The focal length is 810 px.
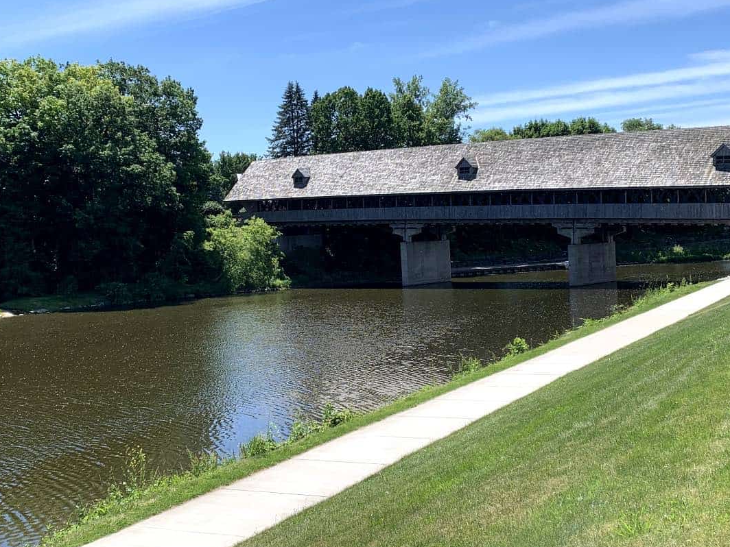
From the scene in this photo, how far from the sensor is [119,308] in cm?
4785

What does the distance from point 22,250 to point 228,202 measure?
1898 cm

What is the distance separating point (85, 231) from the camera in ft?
166

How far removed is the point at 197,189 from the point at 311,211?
330 inches

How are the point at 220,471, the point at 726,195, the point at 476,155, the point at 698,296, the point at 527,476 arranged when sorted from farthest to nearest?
the point at 476,155 > the point at 726,195 > the point at 698,296 > the point at 220,471 > the point at 527,476

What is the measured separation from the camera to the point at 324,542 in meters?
9.19

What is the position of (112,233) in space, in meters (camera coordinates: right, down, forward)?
(-16.18, -2.57, 51.62)

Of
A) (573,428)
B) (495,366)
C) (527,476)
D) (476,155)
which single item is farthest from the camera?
(476,155)

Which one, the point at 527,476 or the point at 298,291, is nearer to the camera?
the point at 527,476

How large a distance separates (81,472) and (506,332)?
62.6 feet

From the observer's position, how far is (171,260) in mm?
53822

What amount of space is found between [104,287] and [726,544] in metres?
48.6

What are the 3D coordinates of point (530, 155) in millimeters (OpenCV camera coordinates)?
(10306, -7352, 50557)

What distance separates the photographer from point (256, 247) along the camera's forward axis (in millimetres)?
55451

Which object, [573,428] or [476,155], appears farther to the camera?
[476,155]

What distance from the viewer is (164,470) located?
53.9 ft

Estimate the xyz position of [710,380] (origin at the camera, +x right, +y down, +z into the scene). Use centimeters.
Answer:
(455, 140, 1072)

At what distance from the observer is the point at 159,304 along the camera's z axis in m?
49.1

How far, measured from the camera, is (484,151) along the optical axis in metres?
53.0

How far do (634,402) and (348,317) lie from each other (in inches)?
1114

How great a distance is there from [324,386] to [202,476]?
9.57 meters

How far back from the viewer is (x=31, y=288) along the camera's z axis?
50186 millimetres

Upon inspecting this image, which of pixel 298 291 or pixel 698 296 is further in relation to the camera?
pixel 298 291
